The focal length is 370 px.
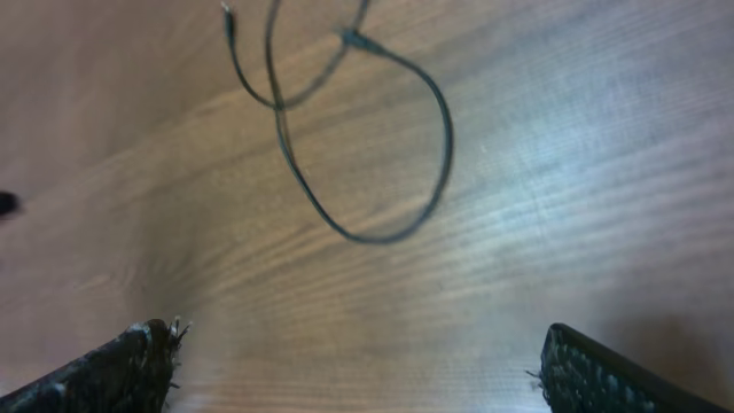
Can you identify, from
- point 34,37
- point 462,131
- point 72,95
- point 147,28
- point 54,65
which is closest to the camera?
point 462,131

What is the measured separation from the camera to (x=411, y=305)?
28.7cm

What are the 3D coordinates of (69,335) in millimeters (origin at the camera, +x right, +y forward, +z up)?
(-468, 585, -208)

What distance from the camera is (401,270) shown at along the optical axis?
0.291 metres

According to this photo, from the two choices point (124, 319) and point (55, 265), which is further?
point (55, 265)

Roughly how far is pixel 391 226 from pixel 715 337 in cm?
20.0

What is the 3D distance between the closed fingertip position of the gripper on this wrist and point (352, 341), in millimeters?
234

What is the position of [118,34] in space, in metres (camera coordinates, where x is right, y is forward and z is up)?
(-0.351, 0.529, 0.243)

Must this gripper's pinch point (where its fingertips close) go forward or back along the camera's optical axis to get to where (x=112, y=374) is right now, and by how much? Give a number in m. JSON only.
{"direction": "back", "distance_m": 0.024}

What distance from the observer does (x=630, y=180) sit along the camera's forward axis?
21.7 centimetres

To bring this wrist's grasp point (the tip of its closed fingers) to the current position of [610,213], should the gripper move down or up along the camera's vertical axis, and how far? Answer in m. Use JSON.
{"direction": "up", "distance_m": 0.029}

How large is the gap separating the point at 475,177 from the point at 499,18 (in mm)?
111

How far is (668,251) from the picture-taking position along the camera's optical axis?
20.7 centimetres

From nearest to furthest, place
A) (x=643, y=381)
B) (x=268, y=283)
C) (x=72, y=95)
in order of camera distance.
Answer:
(x=643, y=381), (x=268, y=283), (x=72, y=95)

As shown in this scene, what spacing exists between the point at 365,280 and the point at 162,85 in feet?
1.215

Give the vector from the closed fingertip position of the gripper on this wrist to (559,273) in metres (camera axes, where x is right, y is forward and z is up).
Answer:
(0.124, 0.140, -0.009)

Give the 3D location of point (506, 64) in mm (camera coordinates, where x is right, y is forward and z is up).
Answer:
(98, 255, 96)

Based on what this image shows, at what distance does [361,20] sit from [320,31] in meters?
0.044

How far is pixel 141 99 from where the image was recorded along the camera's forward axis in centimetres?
49.3

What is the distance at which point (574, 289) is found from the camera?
0.230m

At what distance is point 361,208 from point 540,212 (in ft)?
0.448

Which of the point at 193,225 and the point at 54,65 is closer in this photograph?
the point at 193,225

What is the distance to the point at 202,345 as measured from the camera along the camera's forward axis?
0.414 metres

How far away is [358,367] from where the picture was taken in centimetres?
31.0

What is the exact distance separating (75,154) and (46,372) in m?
0.374

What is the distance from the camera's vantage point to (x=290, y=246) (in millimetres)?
351

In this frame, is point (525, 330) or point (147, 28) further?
point (147, 28)
